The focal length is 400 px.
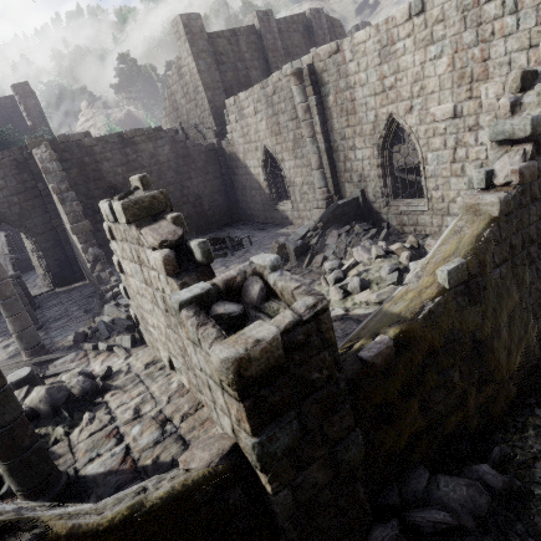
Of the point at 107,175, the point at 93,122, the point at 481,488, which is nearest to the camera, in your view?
the point at 481,488

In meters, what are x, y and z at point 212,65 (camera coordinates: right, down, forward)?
(-3.31, -11.93, 23.56)

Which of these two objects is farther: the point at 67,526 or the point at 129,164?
the point at 129,164

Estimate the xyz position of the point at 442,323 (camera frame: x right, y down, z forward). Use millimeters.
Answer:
(2818, 873, 6324)

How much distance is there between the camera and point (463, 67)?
1060 centimetres

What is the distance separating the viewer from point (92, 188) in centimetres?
2145

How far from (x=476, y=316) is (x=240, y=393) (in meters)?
4.90

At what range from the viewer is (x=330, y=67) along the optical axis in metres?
14.6

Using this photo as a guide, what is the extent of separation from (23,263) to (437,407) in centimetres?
2993

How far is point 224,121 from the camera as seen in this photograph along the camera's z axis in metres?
24.4

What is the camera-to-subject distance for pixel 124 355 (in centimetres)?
1063

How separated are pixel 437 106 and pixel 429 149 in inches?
50.7

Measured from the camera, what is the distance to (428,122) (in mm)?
12024

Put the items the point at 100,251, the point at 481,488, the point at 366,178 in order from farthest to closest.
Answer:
1. the point at 100,251
2. the point at 366,178
3. the point at 481,488

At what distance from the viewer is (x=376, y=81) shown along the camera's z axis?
43.2 ft

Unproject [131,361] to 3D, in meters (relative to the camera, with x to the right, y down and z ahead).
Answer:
(-3.51, 2.32, 10.34)

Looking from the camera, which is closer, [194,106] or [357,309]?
[357,309]

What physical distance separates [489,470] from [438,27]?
1093 centimetres

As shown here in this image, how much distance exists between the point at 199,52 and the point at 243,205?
887cm

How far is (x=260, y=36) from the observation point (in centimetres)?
2509

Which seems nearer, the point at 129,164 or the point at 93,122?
the point at 129,164

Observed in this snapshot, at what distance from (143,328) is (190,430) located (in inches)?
159

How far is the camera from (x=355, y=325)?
29.2 feet
